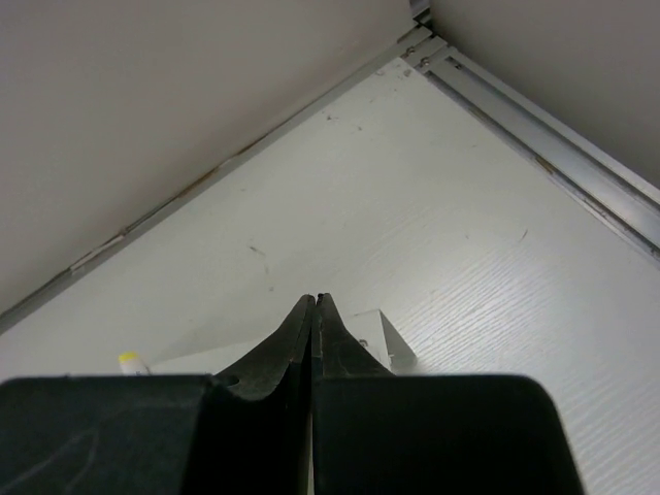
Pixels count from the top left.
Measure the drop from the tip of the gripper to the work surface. 7.9 inches
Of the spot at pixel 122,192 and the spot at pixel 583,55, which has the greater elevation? the spot at pixel 583,55
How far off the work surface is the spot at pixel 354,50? 0.6 inches
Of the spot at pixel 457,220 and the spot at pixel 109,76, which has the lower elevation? the spot at pixel 457,220
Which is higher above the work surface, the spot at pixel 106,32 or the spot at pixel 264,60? the spot at pixel 106,32
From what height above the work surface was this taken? 13.1 inches
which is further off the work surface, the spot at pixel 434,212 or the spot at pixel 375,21 the spot at pixel 375,21
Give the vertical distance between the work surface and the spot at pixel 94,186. 2.5 inches
